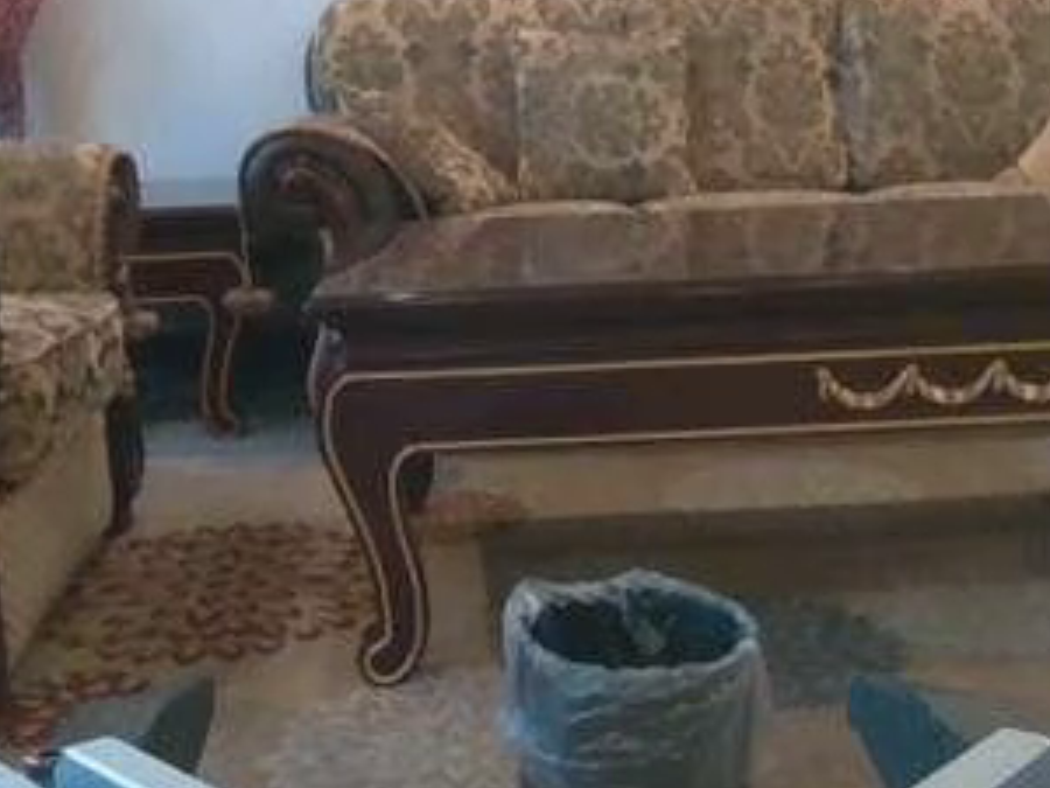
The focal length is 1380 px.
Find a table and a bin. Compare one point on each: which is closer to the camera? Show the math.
Table: at (915, 281), depth ~ 165.4 cm
Bin: at (628, 695), depth ~ 116.5 cm
Compare the depths: 116.5 < 165.4
Closer to the camera: bin
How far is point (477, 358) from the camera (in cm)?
168.6
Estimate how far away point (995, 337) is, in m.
1.699
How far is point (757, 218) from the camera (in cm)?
228.3
